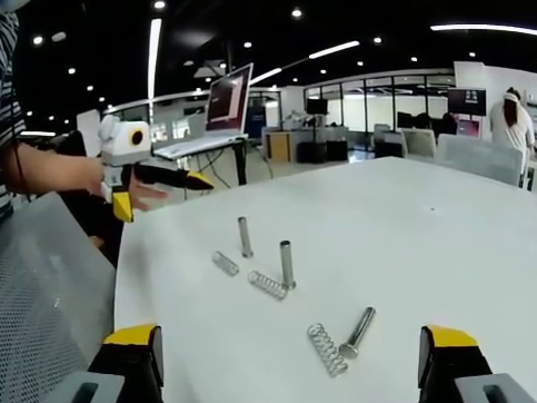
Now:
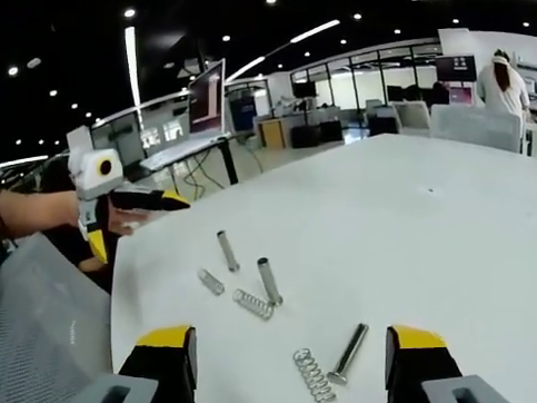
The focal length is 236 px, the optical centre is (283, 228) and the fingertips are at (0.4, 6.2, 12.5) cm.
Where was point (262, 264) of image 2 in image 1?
[285, 246]
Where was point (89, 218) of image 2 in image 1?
[115, 181]
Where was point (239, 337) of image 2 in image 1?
[254, 313]
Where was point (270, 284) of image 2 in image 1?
[288, 267]
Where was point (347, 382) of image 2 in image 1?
[358, 354]
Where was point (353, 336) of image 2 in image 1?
[362, 317]
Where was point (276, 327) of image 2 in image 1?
[289, 307]
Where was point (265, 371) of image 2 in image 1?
[279, 343]
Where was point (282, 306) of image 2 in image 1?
[296, 290]
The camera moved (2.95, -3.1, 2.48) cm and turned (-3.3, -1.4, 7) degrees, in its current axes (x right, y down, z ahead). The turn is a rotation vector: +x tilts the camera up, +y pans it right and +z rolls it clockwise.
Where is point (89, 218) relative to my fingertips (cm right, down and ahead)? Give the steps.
In image 1: (115, 181)
Lens distortion: too large to triangulate
Estimated depth ≈ 21.7 cm
Right of the camera ≈ -23.8 cm
Down from the camera ≈ -1.2 cm
Offset = (right, down, depth) - fingertips = (-23.8, -1.2, 21.7) - (0.4, 6.2, 12.5) = (-24.2, -7.4, 9.2) cm
Would the fingertips close on that exact spot? no
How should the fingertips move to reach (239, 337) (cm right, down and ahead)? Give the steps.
In image 1: (254, 313)
Lens distortion: too large to triangulate
Estimated depth ≈ 21.4 cm
Right of the camera ≈ -4.3 cm
Down from the camera ≈ 10.9 cm
Offset = (right, down, depth) - fingertips = (-4.3, 10.9, 21.4) - (0.4, 6.2, 12.5) = (-4.7, 4.7, 8.9) cm
Would the fingertips close on that exact spot? no
